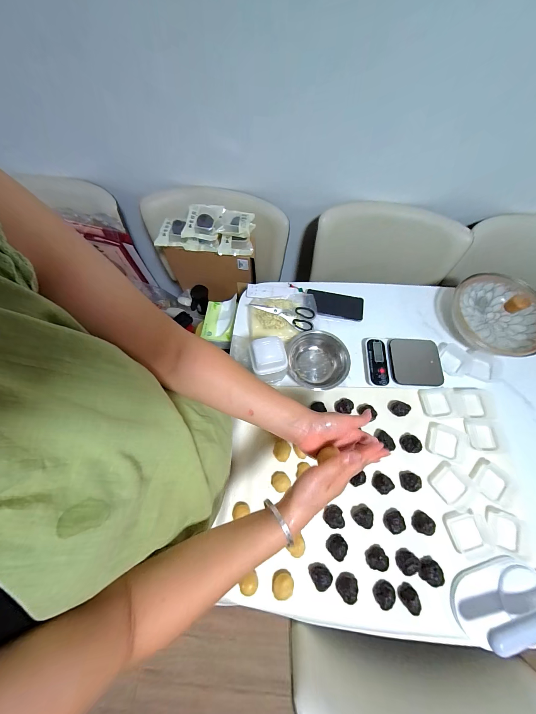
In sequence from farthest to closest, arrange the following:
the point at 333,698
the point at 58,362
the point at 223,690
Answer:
the point at 223,690
the point at 333,698
the point at 58,362

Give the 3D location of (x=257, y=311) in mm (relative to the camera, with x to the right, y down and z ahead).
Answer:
(-28, -120, 657)

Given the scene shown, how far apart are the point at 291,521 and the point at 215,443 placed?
154mm

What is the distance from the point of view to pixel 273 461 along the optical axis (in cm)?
56.5

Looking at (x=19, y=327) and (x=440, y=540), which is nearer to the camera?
(x=19, y=327)

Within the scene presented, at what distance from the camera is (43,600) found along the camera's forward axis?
0.19m

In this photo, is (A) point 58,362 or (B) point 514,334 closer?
(A) point 58,362

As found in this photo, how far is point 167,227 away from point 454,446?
0.90m

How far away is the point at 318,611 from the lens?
48.0 cm

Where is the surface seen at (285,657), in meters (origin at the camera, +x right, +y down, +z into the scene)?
(0.069, 1.177, 0.981)

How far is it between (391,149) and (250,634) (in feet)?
5.51

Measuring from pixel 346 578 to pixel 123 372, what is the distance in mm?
570

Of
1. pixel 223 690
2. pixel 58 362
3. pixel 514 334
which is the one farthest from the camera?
pixel 223 690

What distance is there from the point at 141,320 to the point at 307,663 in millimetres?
642

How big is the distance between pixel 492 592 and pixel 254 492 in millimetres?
481

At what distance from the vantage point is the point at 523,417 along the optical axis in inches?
23.68

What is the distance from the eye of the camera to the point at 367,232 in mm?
764

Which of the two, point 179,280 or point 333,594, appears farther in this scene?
point 179,280

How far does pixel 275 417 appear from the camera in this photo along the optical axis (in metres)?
0.36

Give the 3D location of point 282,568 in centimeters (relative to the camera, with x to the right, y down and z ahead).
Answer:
(2.9, 42.2, 49.8)

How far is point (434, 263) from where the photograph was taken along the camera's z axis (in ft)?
2.57

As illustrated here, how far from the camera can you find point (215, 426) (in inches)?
16.00

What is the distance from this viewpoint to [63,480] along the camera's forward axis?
0.653 feet
